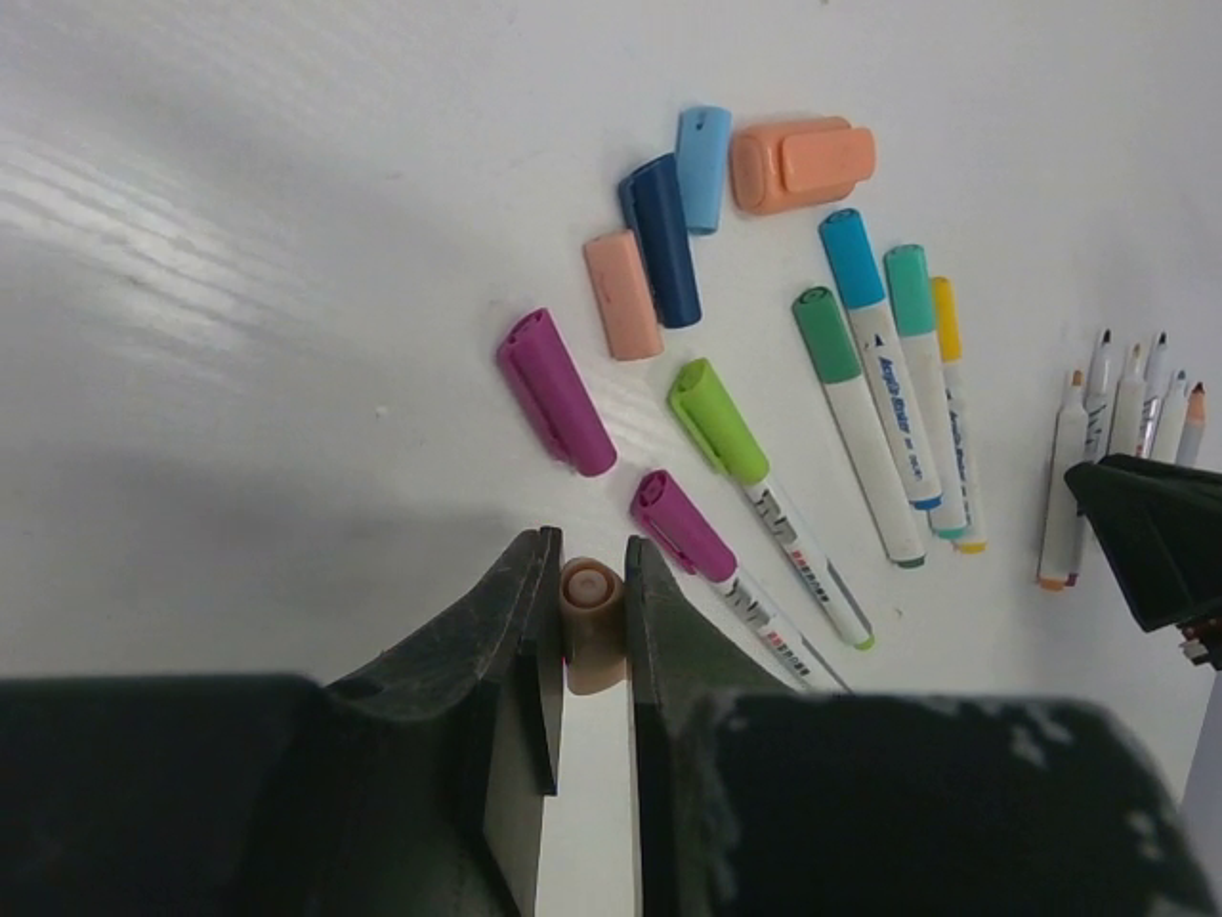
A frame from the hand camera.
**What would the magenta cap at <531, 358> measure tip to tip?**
0.041 m

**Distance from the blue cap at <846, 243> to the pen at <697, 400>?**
0.078 m

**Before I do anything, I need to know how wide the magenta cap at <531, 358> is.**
0.015 m

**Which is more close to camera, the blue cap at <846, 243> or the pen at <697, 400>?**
The pen

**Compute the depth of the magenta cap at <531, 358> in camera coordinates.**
0.166 m

